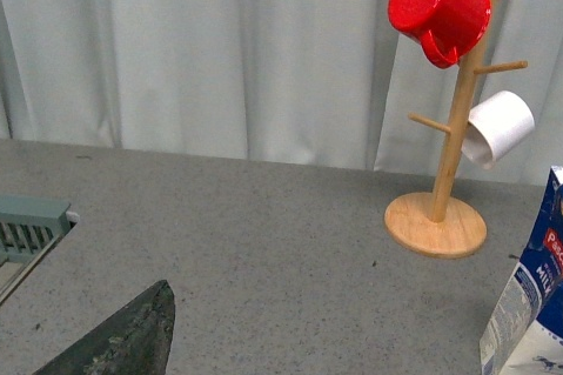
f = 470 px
Question: Side of the cup at (442,11) with respect to the end effector: left or right?
A) left B) right
Answer: B

Question: How much does the wrist need to advance for the fingertips to be even with the cup at (442,11)?
A) 14.0 inches B) 9.1 inches
Answer: A

Question: Homework: given the wrist camera view, must the robot's hand move up or down to point directly at the cup at (442,11)?
A) down B) up
Answer: B

